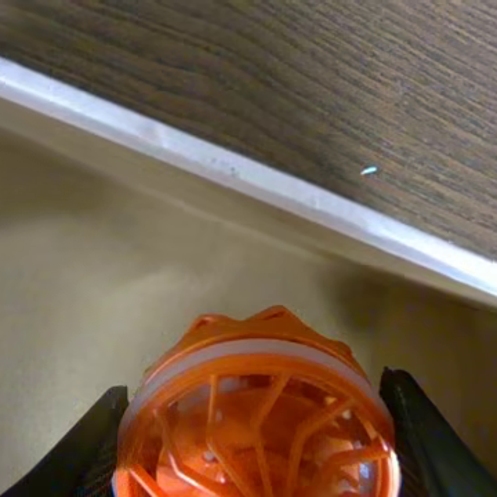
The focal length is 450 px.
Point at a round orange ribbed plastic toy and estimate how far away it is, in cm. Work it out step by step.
Pixel: (257, 420)
Endpoints: (133, 401), (380, 401)
Size in pixels = 380 - 133 = 247 px
Actual size: about 4.5 cm
Distance = focal length * actual size / size in pixels = 450 * 4.5 / 247 = 8.2 cm
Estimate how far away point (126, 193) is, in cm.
15.0
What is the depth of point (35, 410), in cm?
15.0
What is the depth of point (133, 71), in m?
0.149
